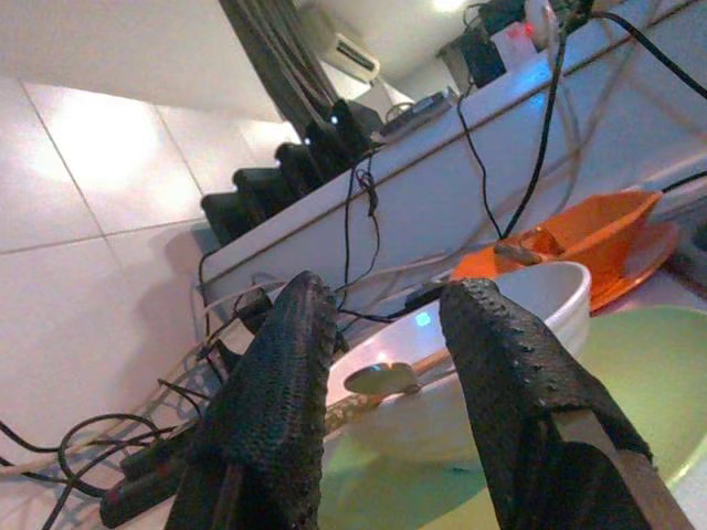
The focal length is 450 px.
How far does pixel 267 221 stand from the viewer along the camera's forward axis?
2.343 ft

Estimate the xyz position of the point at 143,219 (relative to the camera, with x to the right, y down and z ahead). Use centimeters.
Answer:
(-36.8, -8.6, 76.7)

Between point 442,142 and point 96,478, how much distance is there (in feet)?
1.899

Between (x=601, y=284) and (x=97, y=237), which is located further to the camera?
(x=97, y=237)

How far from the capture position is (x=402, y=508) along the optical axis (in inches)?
8.30

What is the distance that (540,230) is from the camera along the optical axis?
295 mm

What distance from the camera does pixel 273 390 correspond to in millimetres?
65

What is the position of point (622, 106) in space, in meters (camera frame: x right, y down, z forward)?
(0.317, -0.193, 0.524)

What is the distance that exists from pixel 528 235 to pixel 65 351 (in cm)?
56.9

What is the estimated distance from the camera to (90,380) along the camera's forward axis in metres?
0.572

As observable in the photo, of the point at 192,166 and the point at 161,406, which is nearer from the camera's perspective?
the point at 161,406

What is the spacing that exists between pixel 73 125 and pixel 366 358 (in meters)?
0.714

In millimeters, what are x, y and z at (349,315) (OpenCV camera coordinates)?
(-9, 71, 675)

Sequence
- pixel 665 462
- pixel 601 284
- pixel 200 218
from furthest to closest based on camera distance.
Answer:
1. pixel 200 218
2. pixel 601 284
3. pixel 665 462

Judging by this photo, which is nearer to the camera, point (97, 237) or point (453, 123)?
point (453, 123)

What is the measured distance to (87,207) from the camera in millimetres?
688

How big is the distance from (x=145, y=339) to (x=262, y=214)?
0.891 ft

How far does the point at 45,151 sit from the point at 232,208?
29.3cm

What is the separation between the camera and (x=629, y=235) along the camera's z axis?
1.075 feet

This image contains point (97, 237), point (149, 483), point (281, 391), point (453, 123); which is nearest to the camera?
point (281, 391)

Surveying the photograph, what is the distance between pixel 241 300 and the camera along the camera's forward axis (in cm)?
74.0

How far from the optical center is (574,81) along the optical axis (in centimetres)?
52.4

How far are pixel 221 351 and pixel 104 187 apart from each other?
35.2 centimetres
